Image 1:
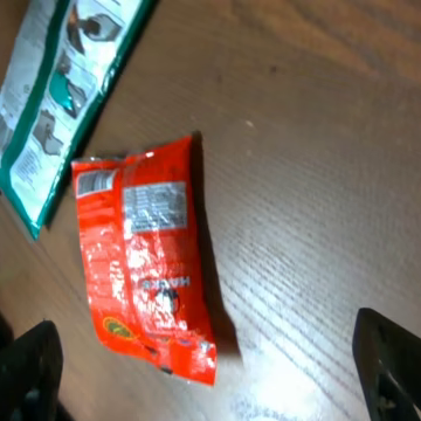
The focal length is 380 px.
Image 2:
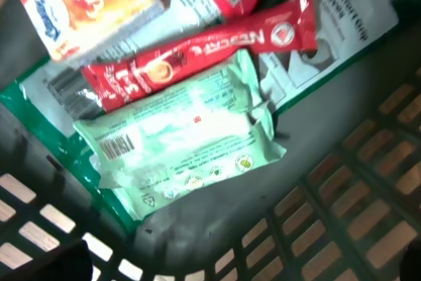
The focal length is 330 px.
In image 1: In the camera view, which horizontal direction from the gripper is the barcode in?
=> left
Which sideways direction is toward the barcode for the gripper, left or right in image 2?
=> left
